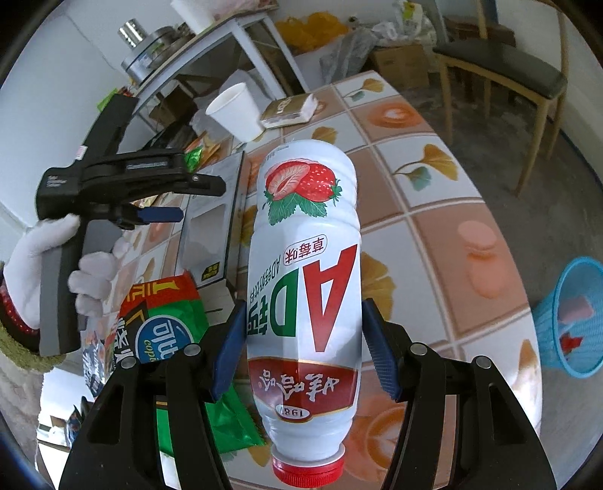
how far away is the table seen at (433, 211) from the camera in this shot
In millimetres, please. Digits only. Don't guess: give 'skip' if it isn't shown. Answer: 172
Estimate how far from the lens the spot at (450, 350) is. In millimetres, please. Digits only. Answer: 120
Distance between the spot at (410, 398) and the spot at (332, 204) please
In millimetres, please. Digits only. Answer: 93
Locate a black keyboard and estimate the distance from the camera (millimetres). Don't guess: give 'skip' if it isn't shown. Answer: skip
